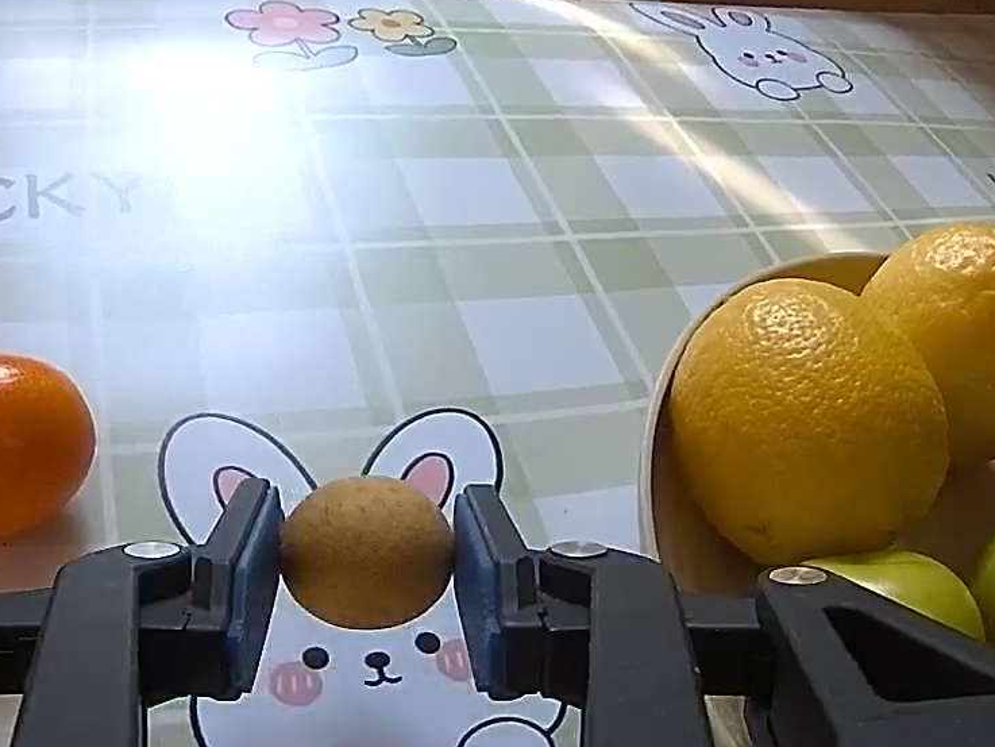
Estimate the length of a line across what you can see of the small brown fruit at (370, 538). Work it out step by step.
Real size ≈ 2.1 cm
Edges: (354, 476), (394, 627)
Apparent size = sqrt((394 - 354)^2 + (627 - 476)^2) = 156 px
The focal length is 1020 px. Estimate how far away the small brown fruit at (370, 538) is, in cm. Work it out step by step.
Distance = focal length * real size / apparent size = 1020 * 2.1 / 156 = 13.7 cm
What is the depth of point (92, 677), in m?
0.08
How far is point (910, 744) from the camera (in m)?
0.06
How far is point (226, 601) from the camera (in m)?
0.10
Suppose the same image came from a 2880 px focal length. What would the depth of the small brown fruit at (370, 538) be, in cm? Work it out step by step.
Distance = focal length * real size / apparent size = 2880 * 2.1 / 156 = 38.8 cm
